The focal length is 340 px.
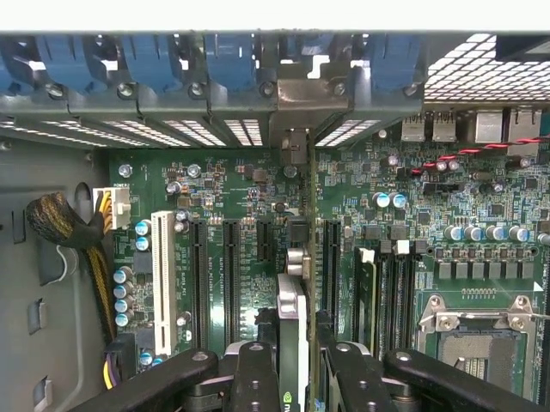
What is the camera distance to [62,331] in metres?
0.17

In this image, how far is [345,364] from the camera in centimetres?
9.7

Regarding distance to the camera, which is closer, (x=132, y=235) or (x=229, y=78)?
(x=229, y=78)

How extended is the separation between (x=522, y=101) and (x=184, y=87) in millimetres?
164

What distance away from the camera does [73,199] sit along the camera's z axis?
0.597 feet

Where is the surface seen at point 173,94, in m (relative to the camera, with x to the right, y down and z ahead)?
(-0.029, -0.033, 0.097)

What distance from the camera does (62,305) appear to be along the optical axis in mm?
173

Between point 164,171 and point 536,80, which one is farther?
point 164,171

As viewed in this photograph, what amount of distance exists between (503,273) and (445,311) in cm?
4.2

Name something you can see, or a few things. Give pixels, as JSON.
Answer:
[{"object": "gpu", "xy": [292, 318]}]

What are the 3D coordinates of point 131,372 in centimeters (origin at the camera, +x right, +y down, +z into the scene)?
(-8.8, 9.9, 20.5)

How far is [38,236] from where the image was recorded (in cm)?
15.6

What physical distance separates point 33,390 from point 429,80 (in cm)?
22.0

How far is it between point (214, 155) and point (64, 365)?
5.48 inches

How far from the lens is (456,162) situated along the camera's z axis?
0.20 meters

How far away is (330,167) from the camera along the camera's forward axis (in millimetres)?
208

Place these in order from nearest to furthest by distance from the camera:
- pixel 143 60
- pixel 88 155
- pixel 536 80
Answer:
pixel 143 60 → pixel 536 80 → pixel 88 155

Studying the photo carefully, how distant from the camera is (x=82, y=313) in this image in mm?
190
